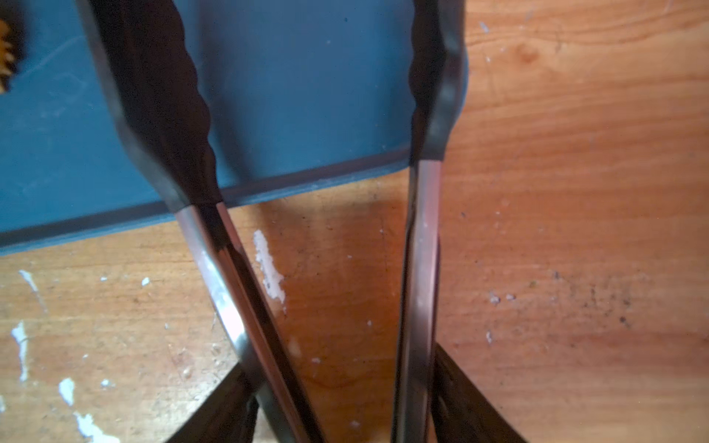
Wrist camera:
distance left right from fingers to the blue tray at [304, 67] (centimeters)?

1.8 to the left

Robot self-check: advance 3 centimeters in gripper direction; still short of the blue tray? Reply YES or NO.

YES

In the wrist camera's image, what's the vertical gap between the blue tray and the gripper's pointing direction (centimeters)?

9.3 up

